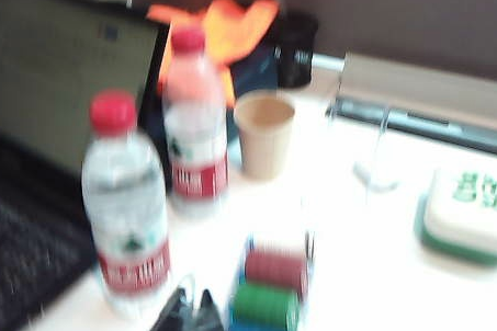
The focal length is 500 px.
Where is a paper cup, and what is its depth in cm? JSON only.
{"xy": [263, 133], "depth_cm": 55.6}
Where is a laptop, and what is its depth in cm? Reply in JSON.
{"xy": [1, 153], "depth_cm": 59.9}
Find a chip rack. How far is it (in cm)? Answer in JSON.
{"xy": [269, 311], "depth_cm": 42.5}
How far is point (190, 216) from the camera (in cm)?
55.9
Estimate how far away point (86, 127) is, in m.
0.521
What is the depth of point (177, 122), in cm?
48.2
